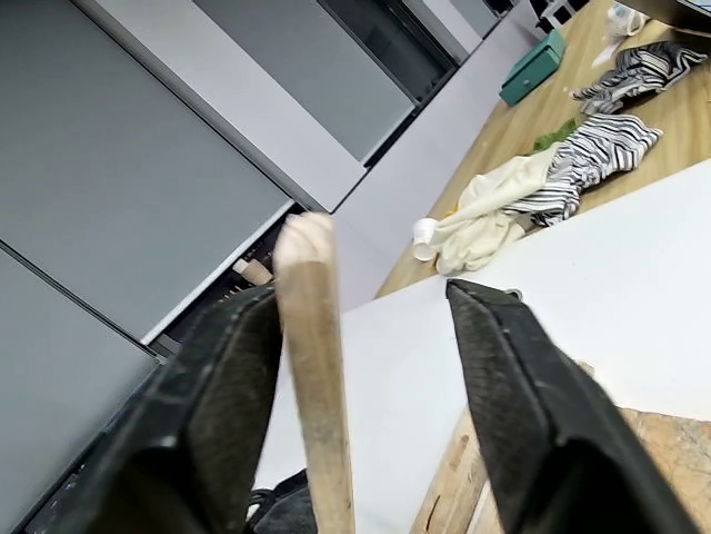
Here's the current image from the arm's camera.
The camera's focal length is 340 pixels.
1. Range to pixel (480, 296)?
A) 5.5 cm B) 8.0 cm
B
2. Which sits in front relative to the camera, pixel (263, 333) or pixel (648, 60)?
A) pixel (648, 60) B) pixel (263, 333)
B
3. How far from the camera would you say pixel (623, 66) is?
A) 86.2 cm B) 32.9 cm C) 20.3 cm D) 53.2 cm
D
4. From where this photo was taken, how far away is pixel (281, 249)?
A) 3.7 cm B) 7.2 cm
B
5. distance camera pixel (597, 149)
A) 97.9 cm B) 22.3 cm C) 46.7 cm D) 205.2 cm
C
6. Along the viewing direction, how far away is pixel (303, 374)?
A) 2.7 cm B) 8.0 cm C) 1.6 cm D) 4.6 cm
B
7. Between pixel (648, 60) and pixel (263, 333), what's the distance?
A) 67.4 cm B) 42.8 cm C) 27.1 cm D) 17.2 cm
A
